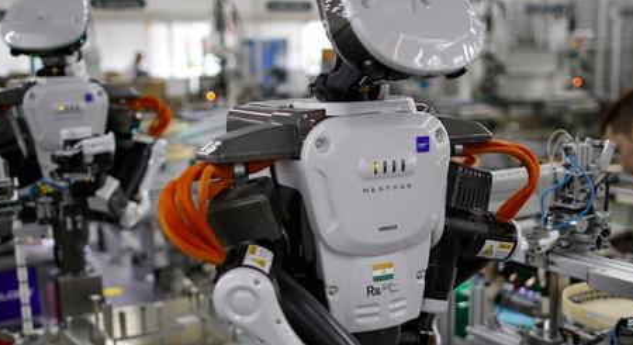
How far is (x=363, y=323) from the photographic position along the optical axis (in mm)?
2162

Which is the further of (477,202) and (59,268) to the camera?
(59,268)

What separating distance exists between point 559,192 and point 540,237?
0.20 metres

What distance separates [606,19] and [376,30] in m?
15.2

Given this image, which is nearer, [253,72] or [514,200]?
[514,200]

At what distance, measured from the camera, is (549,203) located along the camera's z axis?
2.85 m

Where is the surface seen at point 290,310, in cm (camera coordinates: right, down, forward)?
(-6, 35, 205)

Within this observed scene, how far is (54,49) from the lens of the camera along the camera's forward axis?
4392 mm

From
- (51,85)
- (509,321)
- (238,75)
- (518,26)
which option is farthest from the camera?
(518,26)

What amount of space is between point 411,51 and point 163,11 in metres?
19.4

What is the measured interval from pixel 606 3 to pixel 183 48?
414 inches

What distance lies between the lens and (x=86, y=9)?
179 inches

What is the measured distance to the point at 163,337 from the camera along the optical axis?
4.05 metres

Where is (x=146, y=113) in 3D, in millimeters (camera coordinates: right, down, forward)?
(-1071, -372, 5327)

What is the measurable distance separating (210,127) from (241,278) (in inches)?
207

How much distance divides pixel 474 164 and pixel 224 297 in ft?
3.15

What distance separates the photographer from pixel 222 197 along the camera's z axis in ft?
6.70

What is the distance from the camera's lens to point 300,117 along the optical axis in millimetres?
2121

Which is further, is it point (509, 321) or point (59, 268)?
point (59, 268)

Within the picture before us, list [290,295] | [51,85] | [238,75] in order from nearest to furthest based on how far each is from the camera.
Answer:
[290,295]
[51,85]
[238,75]

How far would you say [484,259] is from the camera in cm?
241

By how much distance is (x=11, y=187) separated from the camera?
414 cm

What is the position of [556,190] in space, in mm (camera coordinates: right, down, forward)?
(842, 63, 2826)
